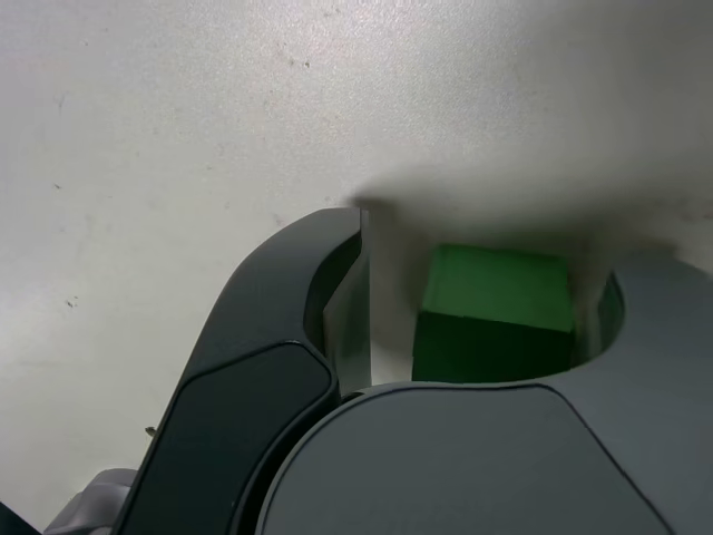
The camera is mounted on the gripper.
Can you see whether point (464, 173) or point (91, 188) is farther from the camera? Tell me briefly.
For point (464, 173) versus point (91, 188), the deeper object is point (91, 188).
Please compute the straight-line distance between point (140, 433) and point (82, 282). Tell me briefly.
Straight-line distance, point (140, 433) to point (82, 282): 10.1cm.
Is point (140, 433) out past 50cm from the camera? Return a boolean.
false
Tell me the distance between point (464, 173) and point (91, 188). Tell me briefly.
Between point (464, 173) and point (91, 188), the distance is 13.6cm.
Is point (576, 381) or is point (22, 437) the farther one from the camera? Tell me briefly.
Of point (576, 381) and point (22, 437), the more remote from the camera is point (22, 437).
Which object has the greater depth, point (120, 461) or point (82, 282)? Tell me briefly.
In this photo, of point (120, 461) and point (82, 282), the more distant one is point (120, 461).
